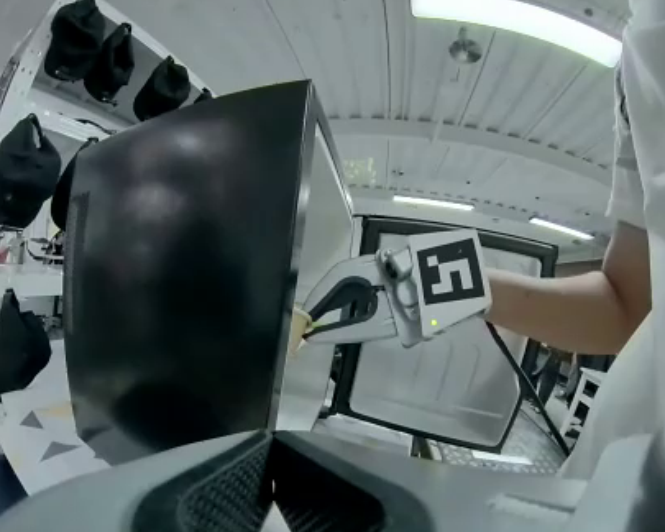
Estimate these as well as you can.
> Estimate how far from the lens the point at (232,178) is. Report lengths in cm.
~17.9 centimetres
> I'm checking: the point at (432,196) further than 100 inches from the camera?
Yes
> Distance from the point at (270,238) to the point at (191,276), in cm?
~7.5 centimetres
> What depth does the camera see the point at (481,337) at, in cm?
~49.3 centimetres
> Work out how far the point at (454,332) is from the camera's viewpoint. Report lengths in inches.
~19.9 inches
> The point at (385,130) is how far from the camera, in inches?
~108.7 inches
